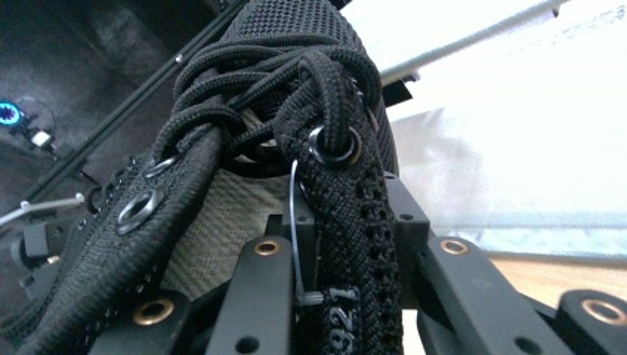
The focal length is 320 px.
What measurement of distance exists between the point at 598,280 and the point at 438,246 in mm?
220

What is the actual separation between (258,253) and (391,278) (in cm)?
3.1

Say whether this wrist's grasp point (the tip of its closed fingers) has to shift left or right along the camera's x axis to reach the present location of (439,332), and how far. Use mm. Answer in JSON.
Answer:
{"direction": "right", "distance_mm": 17}

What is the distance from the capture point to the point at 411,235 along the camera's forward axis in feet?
0.260

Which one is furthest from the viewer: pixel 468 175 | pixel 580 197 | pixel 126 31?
pixel 126 31

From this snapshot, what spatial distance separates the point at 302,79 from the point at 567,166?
30.1cm

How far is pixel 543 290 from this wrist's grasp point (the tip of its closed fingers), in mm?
215

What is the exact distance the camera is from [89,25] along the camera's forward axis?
46.78 inches

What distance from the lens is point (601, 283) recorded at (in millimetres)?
213

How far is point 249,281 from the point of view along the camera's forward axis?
6.3 centimetres

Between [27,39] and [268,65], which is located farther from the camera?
[27,39]

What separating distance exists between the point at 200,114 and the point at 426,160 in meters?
0.380

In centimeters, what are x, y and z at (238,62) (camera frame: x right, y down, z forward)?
(-2.4, -3.7, 10.5)

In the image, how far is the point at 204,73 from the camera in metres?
0.109

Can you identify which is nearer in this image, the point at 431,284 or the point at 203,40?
the point at 431,284

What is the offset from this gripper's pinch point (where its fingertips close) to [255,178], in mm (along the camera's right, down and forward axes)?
(-29, -6, 1)

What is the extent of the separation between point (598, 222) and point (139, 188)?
0.301 m

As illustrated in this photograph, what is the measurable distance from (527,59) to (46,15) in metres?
1.464

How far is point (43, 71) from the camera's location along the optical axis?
43.81 inches

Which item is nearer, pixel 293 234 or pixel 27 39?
pixel 293 234

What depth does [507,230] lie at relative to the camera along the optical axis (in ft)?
0.924

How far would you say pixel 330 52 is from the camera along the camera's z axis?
3.54 inches

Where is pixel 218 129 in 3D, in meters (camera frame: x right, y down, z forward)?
(-0.027, -0.013, 0.091)

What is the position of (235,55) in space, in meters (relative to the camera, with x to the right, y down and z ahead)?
(-0.024, -0.038, 0.100)

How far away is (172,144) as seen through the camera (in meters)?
0.086

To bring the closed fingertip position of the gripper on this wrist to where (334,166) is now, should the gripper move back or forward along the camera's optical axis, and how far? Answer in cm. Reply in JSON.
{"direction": "back", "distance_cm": 3.6}

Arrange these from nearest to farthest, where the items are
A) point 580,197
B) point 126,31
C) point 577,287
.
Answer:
point 577,287 < point 580,197 < point 126,31
